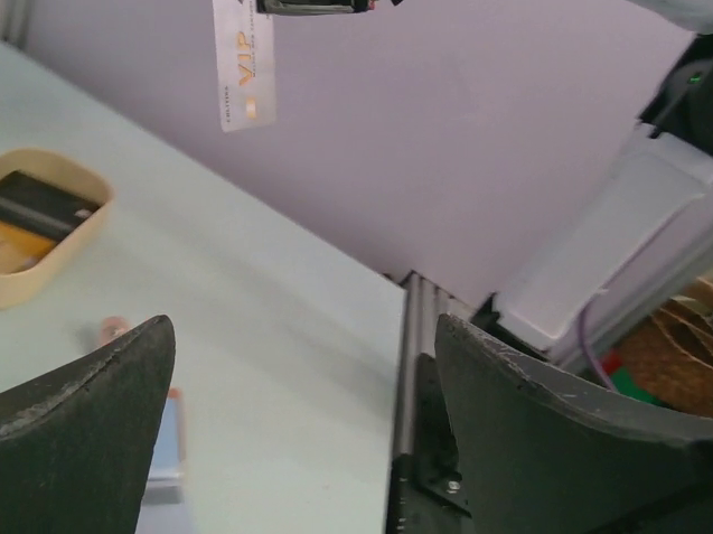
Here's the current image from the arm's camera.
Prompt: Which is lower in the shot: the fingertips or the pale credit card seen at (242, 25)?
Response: In the shot, the fingertips appear lower than the pale credit card seen at (242, 25).

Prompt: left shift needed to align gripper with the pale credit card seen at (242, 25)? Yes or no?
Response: yes

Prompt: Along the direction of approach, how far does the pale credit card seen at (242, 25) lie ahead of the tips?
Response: Around 17.8 centimeters forward.

